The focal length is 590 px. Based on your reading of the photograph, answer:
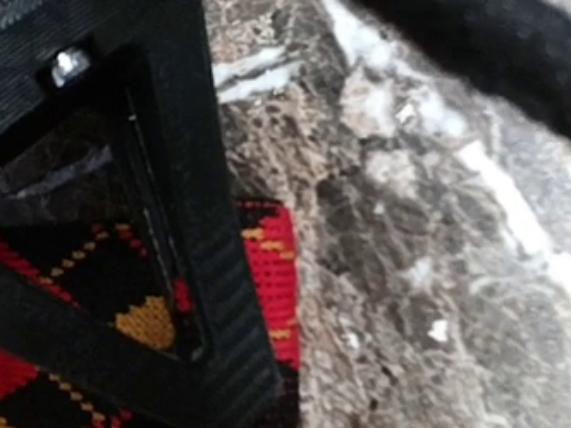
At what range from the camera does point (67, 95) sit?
72 millimetres

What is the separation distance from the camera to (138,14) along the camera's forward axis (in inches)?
2.87

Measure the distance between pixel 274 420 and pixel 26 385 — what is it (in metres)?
0.056

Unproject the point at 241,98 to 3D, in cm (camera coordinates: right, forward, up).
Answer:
(-0.9, 11.9, 2.3)

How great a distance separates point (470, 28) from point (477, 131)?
2.2 cm

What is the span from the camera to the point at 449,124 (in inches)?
4.30

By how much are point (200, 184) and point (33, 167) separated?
6.4 centimetres

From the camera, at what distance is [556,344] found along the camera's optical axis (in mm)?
100

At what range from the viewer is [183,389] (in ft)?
0.289

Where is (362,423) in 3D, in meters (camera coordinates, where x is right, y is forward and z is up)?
(0.014, 0.106, -0.040)

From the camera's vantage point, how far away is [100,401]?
0.111 m

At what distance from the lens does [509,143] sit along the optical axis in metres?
0.106

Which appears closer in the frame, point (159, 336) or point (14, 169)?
point (159, 336)

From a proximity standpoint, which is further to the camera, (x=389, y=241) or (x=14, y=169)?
(x=14, y=169)

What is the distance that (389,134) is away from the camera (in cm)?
11.1

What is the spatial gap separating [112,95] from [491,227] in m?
0.072

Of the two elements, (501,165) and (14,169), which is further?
(14,169)

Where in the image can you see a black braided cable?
(513, 38)
